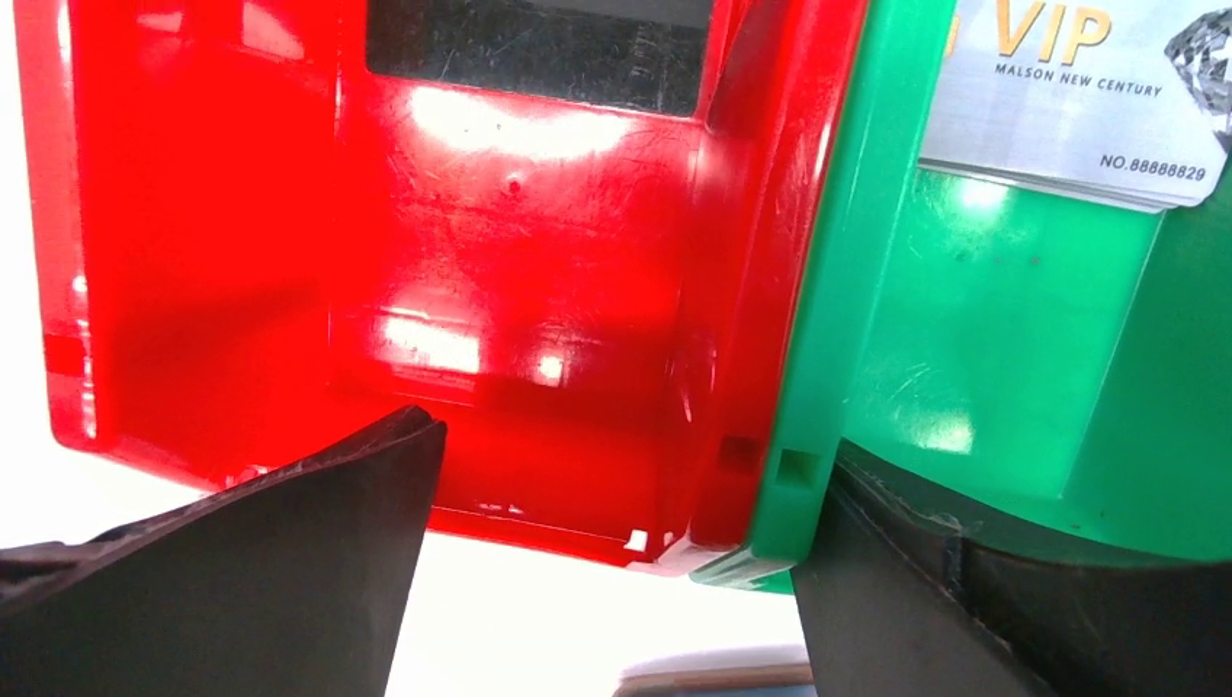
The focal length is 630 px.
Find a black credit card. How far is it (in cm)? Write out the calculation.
Position in the image: (538, 37)
Endpoints: (366, 58), (700, 58)
Span in pixels = 700 − 366 = 334 px
Real span ≈ 8.4 cm
Depth = focal length × real span ÷ span in pixels = 630 × 8.4 ÷ 334 = 15.8 cm
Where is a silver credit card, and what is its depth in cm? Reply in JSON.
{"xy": [1083, 102], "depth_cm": 15.3}
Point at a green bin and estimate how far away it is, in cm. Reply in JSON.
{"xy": [988, 334], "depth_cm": 17.2}
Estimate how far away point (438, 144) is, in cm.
16.3
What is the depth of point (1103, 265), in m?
0.167
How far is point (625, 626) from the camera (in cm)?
20.2
